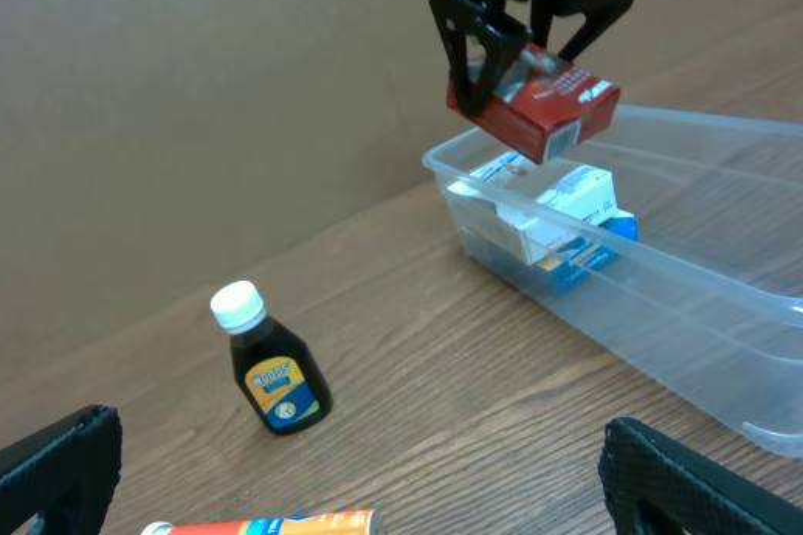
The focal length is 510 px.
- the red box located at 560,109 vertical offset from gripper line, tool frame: 0.02 meters up.
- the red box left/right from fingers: 0.12 meters to the right.
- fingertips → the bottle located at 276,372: 0.24 meters.
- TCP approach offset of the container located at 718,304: 0.11 meters.
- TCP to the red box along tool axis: 0.24 meters.
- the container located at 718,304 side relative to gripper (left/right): Right.
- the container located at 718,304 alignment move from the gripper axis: 0.15 meters to the right / 0.04 meters down.
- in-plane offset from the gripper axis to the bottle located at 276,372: 0.05 meters to the left / 0.14 meters down.
